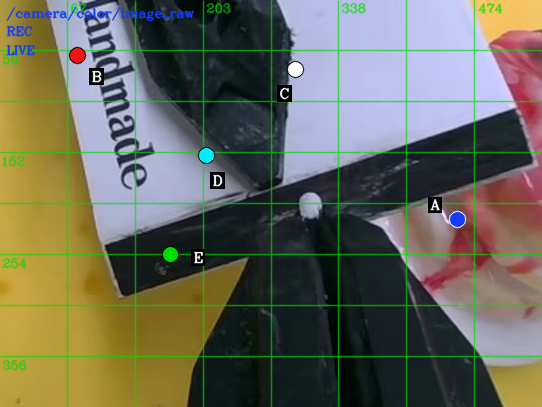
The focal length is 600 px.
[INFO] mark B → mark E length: 5 cm
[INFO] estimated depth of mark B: 12 cm
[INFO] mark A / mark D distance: 10 cm
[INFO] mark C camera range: 12 cm
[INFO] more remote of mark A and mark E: mark A
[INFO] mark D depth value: 12 cm
